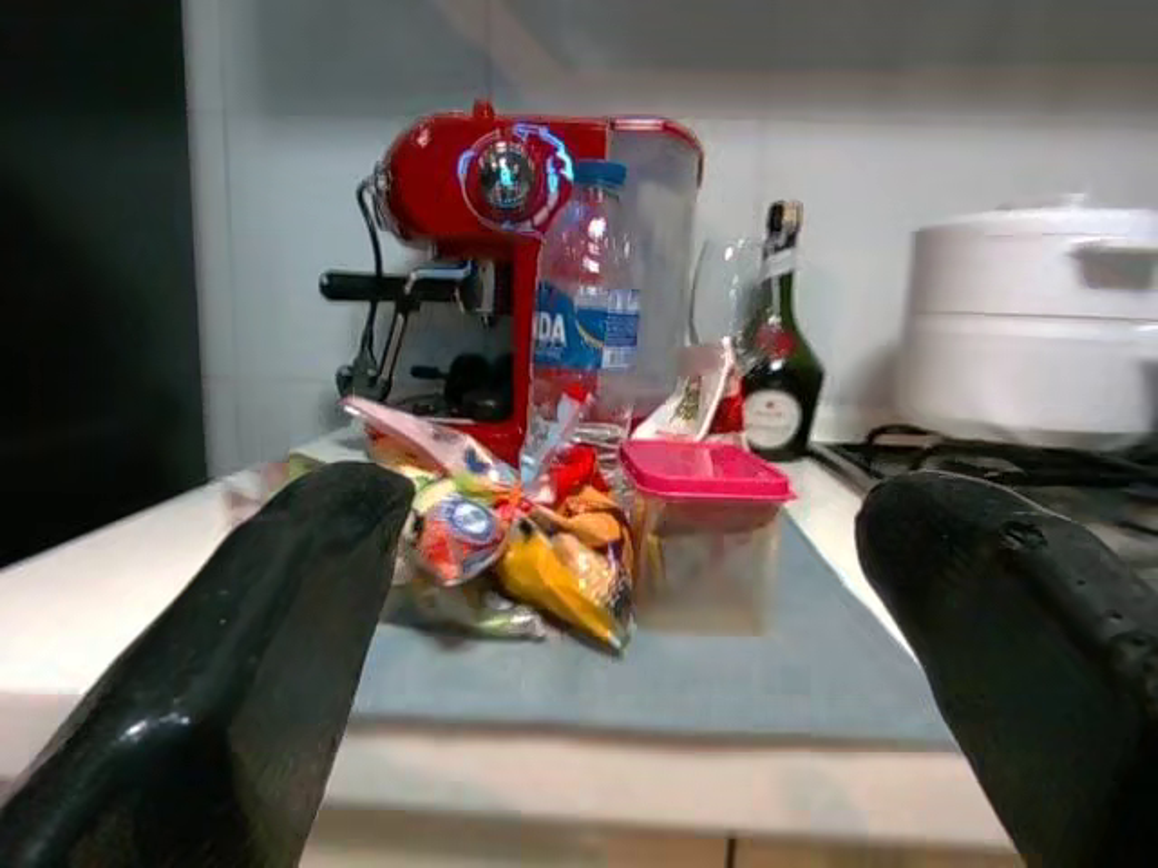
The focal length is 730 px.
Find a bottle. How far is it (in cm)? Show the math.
Position in the image: (782, 366)
Endpoints: (773, 203), (786, 460)
Size in the image = √((786 - 773)² + (460 - 203)²) = 257 px
Physical size ≈ 24.3 cm
Distance = focal length × physical size / size in the image = 730 × 24.3 / 257 = 69.0 cm
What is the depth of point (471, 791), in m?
0.243
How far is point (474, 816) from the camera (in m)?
0.247
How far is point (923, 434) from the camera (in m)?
0.687
